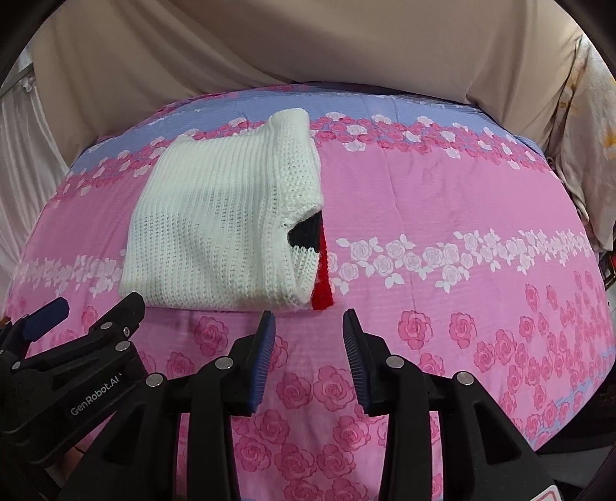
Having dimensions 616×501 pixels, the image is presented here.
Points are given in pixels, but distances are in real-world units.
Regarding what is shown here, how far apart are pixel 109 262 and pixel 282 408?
0.964 ft

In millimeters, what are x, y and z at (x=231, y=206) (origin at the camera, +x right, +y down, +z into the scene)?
(-71, -49, 208)

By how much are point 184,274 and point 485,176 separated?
0.472 metres

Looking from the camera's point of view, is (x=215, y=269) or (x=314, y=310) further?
(x=314, y=310)

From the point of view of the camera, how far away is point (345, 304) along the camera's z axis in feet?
0.728

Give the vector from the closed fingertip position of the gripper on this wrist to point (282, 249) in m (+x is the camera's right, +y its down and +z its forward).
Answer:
(-0.020, -0.044, 0.048)

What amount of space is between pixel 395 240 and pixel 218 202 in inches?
7.52

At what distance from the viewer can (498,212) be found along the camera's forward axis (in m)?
0.279

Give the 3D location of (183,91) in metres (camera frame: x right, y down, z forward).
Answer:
(-0.371, -0.503, 0.504)

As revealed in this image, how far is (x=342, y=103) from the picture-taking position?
430mm

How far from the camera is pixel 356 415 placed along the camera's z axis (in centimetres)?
17.1

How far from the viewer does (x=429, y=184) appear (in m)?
0.303

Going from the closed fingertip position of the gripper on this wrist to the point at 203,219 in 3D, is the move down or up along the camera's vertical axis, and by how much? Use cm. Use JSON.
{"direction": "up", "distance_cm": 7.4}

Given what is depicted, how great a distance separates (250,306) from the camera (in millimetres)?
178

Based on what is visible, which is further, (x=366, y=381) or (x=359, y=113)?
(x=359, y=113)

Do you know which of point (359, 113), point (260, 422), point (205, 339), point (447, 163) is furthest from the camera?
point (359, 113)

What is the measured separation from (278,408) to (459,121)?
0.630m

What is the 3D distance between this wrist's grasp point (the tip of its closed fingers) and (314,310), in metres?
0.091

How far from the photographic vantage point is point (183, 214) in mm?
202

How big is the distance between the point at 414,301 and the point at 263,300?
0.483 ft

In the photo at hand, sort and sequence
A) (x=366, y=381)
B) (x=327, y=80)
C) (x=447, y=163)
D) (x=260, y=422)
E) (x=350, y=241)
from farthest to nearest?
(x=327, y=80) > (x=447, y=163) > (x=350, y=241) > (x=260, y=422) > (x=366, y=381)

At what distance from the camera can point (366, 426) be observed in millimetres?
165

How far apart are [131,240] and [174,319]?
3.84 inches

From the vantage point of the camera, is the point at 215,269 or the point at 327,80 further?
the point at 327,80

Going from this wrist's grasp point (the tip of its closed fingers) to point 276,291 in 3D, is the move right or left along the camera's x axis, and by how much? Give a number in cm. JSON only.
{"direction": "left", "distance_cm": 2.4}

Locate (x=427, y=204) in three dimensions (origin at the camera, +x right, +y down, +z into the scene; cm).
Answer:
(15.6, -7.4, 28.3)

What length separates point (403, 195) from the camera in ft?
0.954
